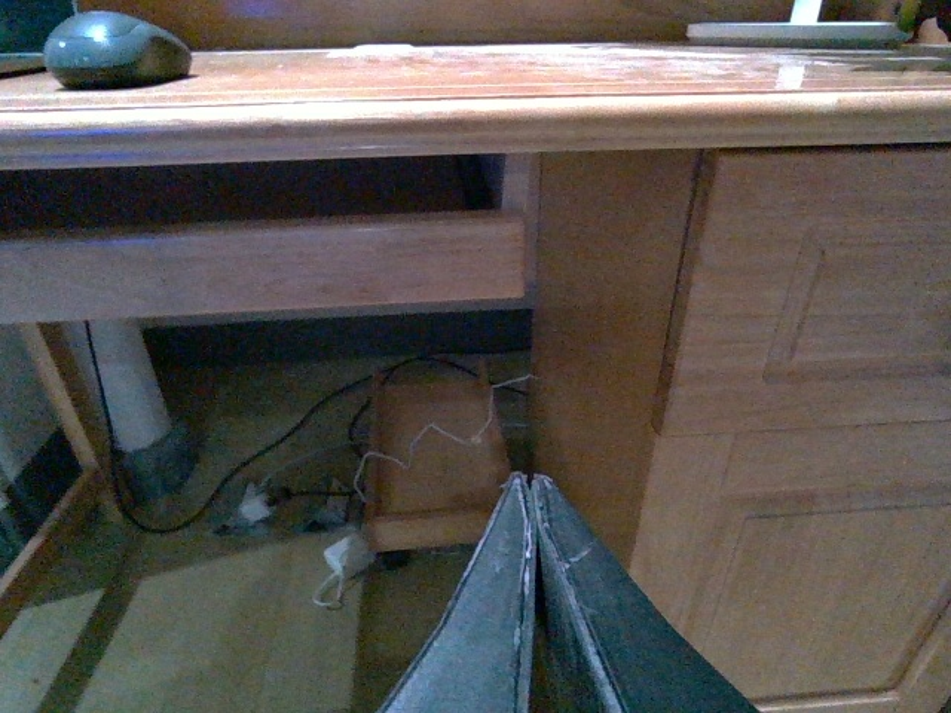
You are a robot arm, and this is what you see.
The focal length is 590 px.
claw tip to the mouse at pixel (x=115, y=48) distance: 39.0 centimeters.
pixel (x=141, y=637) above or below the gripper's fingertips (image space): Below.
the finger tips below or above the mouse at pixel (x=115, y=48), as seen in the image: Below.
